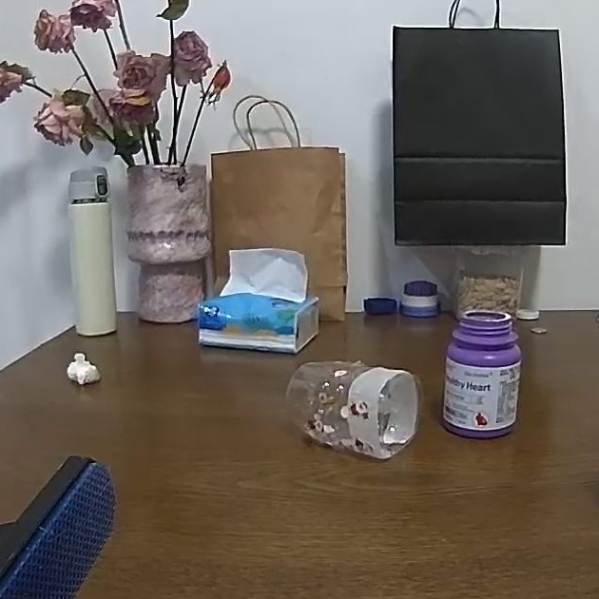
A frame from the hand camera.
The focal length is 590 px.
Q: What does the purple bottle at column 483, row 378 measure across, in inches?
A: 2.5 in
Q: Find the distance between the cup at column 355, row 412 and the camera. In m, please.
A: 0.426 m
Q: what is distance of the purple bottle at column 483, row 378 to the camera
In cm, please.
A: 46.2 cm
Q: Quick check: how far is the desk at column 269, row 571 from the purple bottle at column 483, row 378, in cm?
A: 24.0 cm
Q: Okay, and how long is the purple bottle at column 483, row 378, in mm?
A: 108 mm
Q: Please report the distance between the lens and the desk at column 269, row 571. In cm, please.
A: 29.5 cm
